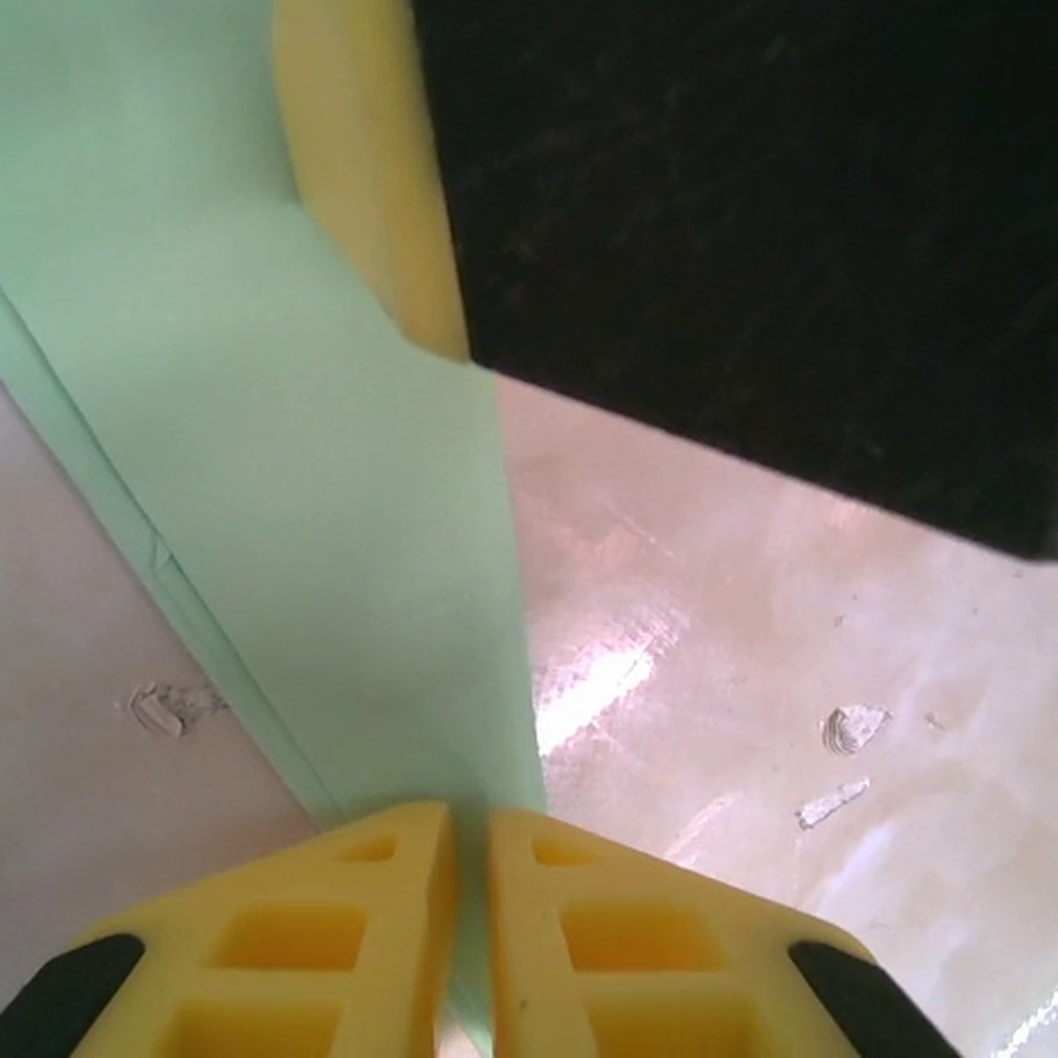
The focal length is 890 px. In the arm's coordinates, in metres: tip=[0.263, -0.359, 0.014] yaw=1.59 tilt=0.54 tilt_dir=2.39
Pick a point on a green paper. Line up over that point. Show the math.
Green paper: at (290, 472)
Spot straight below the gripper: (463, 845)
Gap right in the image ≈ -0.018 m
Gap up in the image ≈ 0.039 m
Image right, in the arm's axes = (cos(yaw), sin(yaw)) = (cos(1.59), sin(1.59)) = (-0.019, 1.000)
Image up, in the arm's axes = (-sin(yaw), cos(yaw)) = (-1.000, -0.019)
Move = gap right × image right + gap up × image up = -0.018 × (-0.019, 1.000) + 0.039 × (-1.000, -0.019) = (-0.039, -0.019) m
Target = tip + move = (0.263, -0.359) + (-0.039, -0.019) = (0.224, -0.378) m
Distance to move = √((-0.039)² + (-0.019)²) = 0.043 m
Lined up to begin with (within 0.02 m)? 0.043 ≥ 0.02, so no
